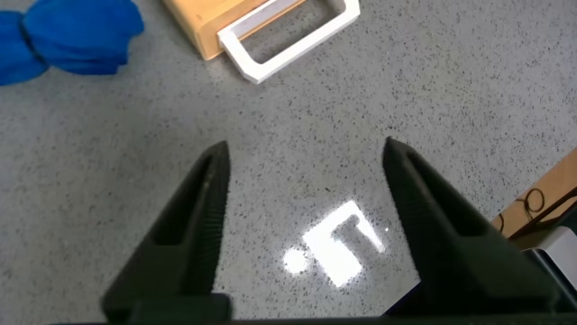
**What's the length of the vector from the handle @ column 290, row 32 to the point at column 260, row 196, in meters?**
Around 0.192 m, point to point.

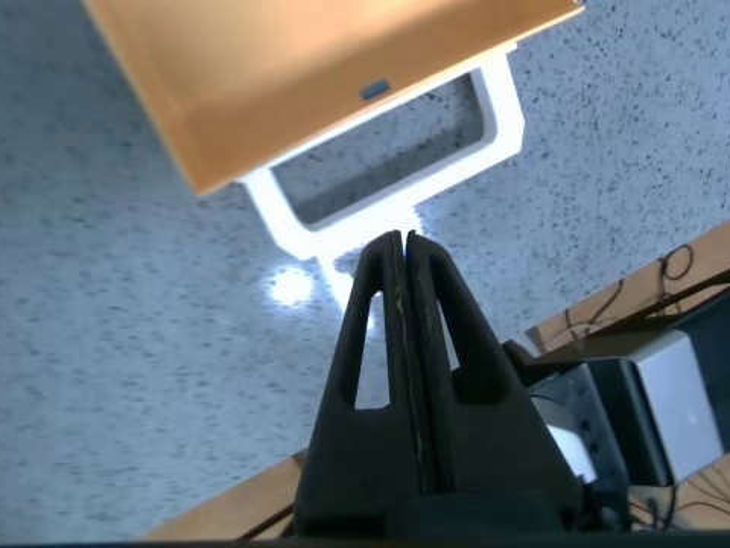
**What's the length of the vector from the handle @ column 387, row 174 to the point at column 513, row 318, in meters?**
Around 0.134 m, point to point.

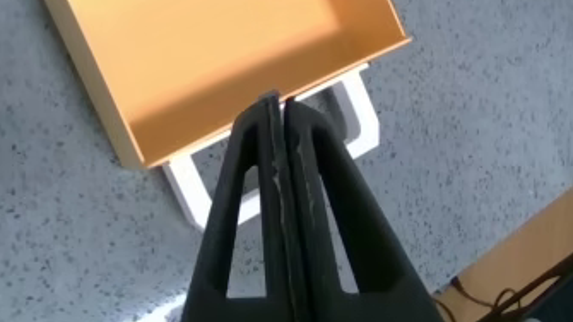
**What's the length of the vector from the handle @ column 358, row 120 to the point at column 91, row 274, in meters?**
Around 0.197 m, point to point.

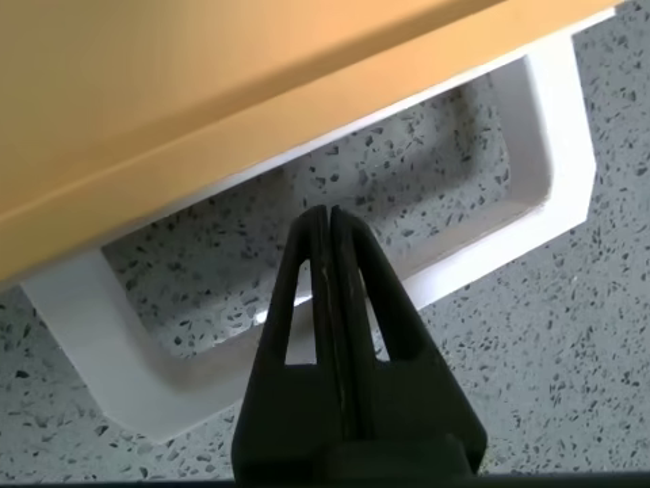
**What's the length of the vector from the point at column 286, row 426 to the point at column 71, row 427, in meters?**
Around 0.106 m, point to point.

